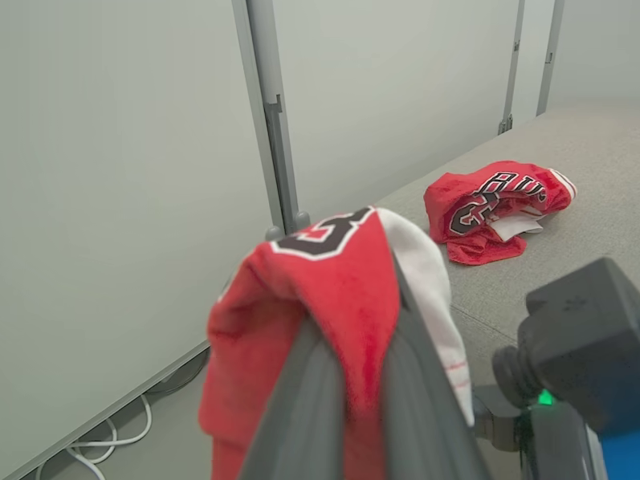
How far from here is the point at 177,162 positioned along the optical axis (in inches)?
25.73

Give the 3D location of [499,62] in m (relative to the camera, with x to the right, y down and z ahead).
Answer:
(0.622, -0.619, 1.264)

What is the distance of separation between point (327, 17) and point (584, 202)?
1.878 ft

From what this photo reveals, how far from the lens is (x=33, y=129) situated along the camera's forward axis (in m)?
0.51

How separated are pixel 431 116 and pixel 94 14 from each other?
854 mm

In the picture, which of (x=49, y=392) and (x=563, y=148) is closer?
(x=49, y=392)

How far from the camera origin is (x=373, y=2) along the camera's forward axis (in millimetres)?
801

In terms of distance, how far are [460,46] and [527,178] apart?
0.82 m

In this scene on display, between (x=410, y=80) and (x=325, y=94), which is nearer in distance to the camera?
(x=325, y=94)

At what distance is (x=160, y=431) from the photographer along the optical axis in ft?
2.46

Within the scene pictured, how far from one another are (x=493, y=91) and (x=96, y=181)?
4.112ft

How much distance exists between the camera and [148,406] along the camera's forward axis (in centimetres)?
79.2

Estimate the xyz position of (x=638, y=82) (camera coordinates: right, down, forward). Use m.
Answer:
(0.961, -0.478, 1.037)

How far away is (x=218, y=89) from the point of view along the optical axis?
655mm

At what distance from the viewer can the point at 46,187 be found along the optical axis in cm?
54.5

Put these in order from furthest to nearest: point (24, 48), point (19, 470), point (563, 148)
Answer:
point (563, 148) → point (19, 470) → point (24, 48)

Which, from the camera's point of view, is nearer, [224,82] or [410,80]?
[224,82]

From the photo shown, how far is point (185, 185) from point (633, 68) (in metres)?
1.28

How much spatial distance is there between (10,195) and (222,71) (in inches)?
13.36

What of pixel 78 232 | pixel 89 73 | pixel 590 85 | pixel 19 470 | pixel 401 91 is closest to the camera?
pixel 89 73

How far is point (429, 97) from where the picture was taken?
1056 mm

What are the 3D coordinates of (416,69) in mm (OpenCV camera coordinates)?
(249, -443, 974)

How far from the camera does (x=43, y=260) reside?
1.878ft
